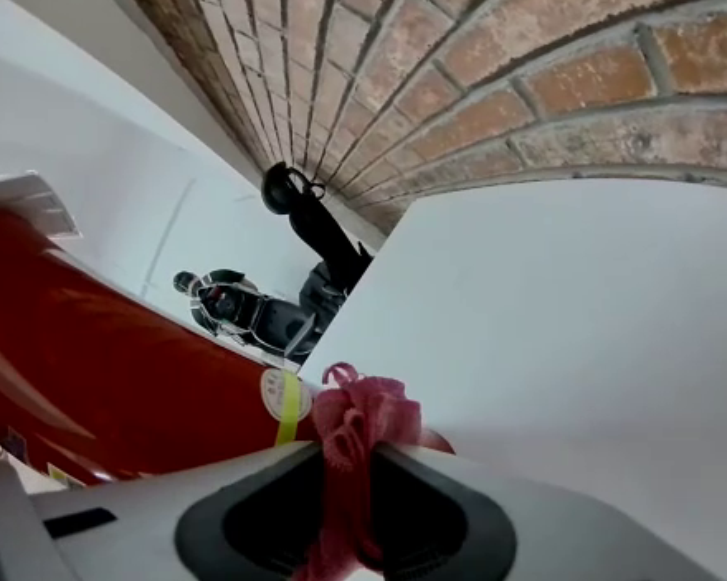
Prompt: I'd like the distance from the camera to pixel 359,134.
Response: 47.1 cm

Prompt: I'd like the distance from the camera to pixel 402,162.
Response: 48.1 cm

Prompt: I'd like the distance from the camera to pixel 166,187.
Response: 197.9 cm

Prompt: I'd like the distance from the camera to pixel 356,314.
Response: 52.1 cm

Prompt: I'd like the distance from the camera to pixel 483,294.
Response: 25.6 cm

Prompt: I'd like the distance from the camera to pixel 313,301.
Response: 143.4 cm

